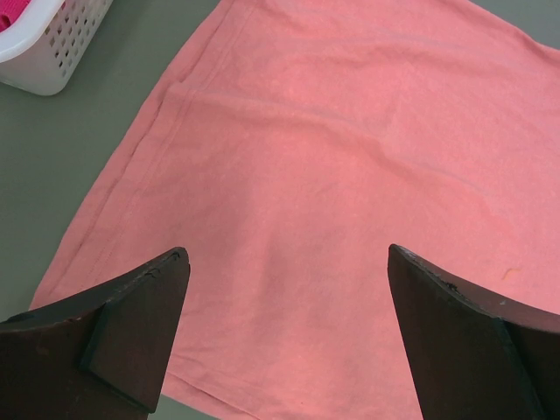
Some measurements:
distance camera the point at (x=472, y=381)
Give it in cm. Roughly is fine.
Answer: 8
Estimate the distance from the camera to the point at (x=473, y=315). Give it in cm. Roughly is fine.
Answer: 8
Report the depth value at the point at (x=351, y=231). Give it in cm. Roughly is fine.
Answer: 31
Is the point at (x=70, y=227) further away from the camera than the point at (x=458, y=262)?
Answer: No
